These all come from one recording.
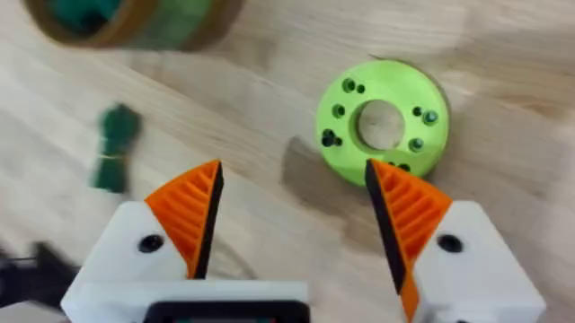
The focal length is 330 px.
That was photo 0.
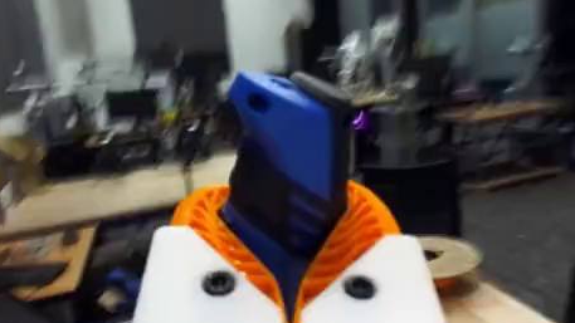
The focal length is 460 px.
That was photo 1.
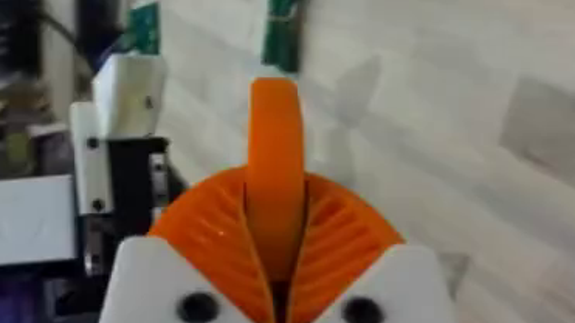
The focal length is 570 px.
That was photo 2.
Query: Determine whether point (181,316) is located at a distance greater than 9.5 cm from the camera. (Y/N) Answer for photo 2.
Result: Y.
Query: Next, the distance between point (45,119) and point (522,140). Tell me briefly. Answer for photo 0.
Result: ~50.1 cm
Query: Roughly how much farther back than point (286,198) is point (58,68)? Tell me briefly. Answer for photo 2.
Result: Just about 229.8 cm.
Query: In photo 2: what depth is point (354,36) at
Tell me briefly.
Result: Point (354,36) sits about 42.1 cm away.
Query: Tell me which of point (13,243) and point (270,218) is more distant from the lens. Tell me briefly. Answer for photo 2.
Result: Point (13,243), by depth.
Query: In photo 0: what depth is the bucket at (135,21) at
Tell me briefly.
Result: About 21.3 cm.
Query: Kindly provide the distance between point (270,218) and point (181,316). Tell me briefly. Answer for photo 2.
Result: roughly 5.3 cm
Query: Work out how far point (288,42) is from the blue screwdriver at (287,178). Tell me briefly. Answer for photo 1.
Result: I get 586.4 cm.
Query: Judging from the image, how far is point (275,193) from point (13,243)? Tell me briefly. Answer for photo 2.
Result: It comes to 25.4 cm.
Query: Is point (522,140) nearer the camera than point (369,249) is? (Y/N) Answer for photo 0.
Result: Y.
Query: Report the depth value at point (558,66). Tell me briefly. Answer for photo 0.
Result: Somewhere near 19.5 cm.
